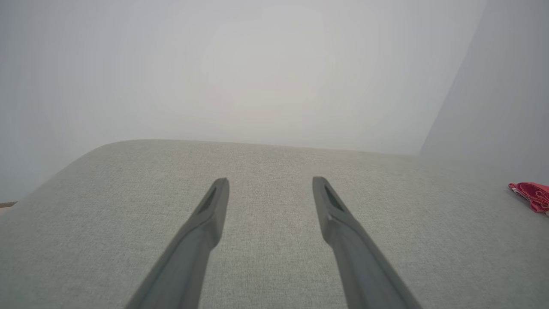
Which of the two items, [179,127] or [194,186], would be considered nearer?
[194,186]

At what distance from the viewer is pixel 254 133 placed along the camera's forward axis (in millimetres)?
698

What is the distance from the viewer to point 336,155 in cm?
46.8

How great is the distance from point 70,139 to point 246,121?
58.1 cm

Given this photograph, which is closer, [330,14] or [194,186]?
[194,186]

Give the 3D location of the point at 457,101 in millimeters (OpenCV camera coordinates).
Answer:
(624, -214, 694)

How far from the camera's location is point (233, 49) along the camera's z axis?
1.874ft

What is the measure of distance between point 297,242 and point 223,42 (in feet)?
1.80

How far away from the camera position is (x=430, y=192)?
365 millimetres

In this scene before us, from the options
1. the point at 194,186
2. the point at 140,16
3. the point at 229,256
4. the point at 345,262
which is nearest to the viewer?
the point at 345,262

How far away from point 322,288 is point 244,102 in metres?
0.56

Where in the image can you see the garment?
[532, 195]

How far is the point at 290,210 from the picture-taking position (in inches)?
11.49

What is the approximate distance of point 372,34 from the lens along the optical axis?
0.58 metres

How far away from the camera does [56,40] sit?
0.52 meters

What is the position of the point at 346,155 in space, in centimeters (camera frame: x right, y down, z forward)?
(15.9, -2.0, 46.9)

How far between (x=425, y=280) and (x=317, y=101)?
0.55 meters

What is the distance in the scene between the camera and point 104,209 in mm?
271
